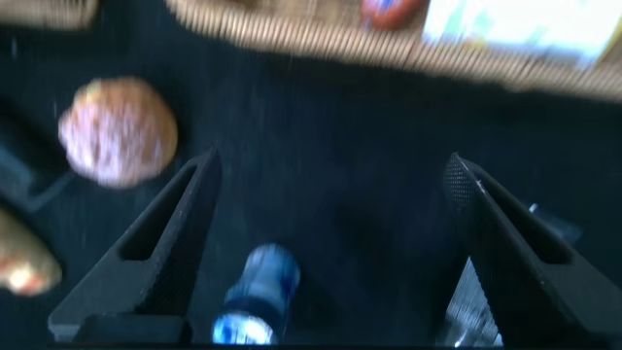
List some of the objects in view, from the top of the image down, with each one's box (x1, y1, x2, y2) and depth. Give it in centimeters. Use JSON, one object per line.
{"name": "clear plastic package", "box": [424, 0, 622, 68], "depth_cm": 13.8}
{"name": "beige food item", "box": [59, 77, 178, 188], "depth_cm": 21.1}
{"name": "black plastic object", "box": [0, 101, 74, 212], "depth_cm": 25.1}
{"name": "black plastic object", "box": [49, 151, 222, 344], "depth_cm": 7.1}
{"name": "black plastic object", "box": [443, 154, 622, 348], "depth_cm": 7.3}
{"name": "beige food item", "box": [0, 209, 62, 297], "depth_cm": 29.7}
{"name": "blue bottle", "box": [212, 244, 300, 345], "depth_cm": 20.3}

